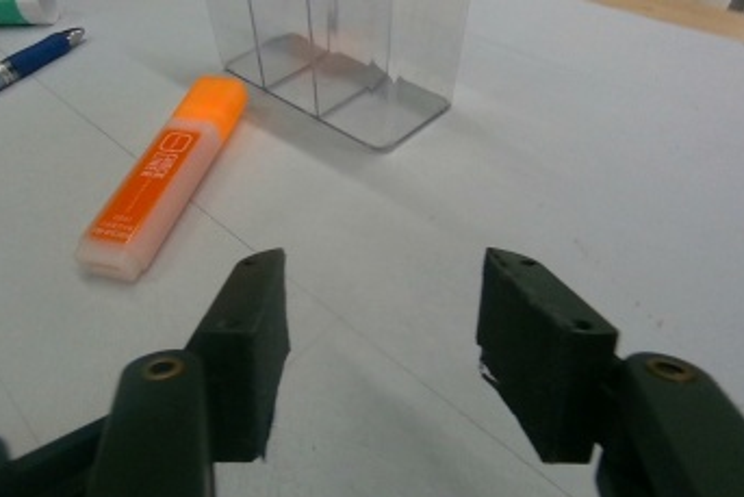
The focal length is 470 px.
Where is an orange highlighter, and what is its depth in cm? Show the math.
Location: (161, 174)
Edge pixels: (139, 159), (192, 198)
Apparent size = √((192 − 139)² + (198 − 159)²) = 66 px
True size ≈ 2.7 cm
Depth = focal length × true size / apparent size = 470 × 2.7 / 66 = 19.2 cm
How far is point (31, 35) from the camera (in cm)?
31.6
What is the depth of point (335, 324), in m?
0.16
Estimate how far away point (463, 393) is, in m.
0.14
